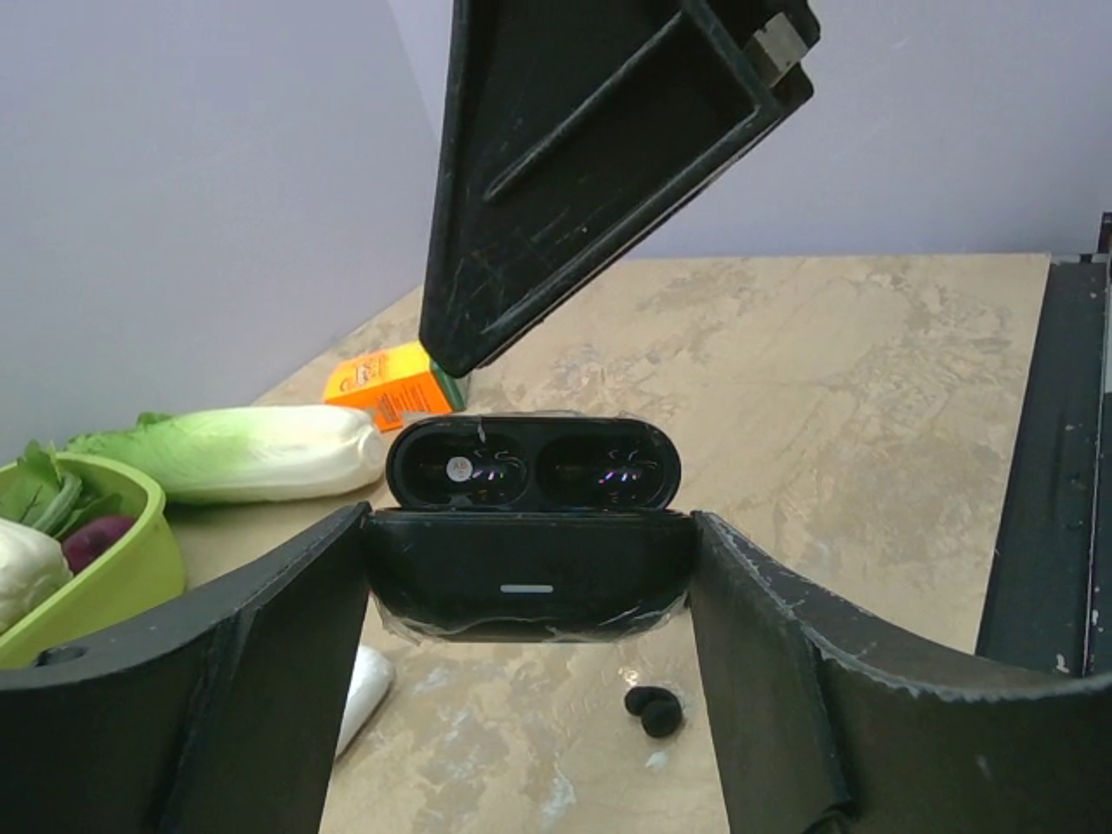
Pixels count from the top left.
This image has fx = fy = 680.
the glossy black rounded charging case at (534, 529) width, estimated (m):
0.06
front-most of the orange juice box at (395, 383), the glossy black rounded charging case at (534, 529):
glossy black rounded charging case
